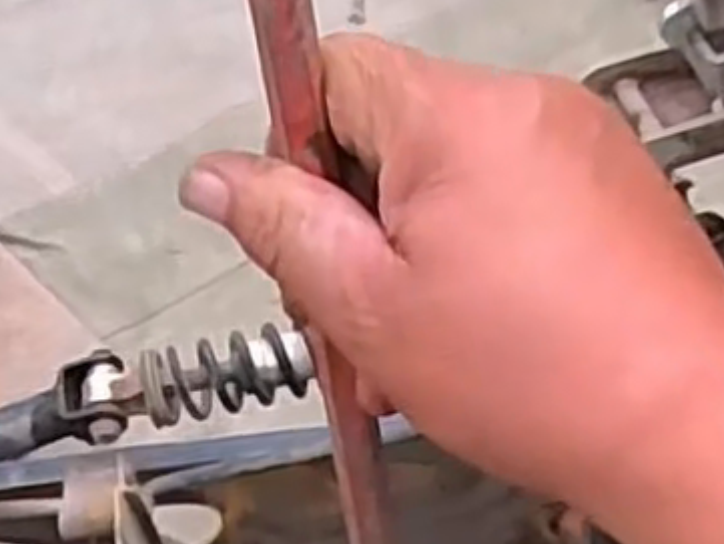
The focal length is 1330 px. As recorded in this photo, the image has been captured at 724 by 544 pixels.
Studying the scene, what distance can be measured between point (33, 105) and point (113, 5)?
19.9 centimetres

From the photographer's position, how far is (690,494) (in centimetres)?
25.4

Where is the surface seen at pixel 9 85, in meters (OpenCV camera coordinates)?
(-0.392, -0.208, 1.454)

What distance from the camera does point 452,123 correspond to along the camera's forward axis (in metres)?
0.28

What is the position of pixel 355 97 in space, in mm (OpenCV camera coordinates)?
(-2, -38, 294)

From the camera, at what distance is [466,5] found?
1629mm

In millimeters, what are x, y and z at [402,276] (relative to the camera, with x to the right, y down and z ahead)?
(8, 1, 277)

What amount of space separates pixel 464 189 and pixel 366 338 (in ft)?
0.12

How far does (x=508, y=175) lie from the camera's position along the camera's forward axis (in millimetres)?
274

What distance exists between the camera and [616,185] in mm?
280

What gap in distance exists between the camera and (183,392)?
552 millimetres

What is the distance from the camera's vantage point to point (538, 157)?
0.28 metres

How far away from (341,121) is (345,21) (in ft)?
4.22

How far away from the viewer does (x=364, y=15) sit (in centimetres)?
157.2

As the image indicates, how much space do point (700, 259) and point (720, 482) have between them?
0.199 feet

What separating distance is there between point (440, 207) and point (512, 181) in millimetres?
15

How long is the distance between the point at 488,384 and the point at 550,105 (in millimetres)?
61

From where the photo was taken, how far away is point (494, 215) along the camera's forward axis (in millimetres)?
271
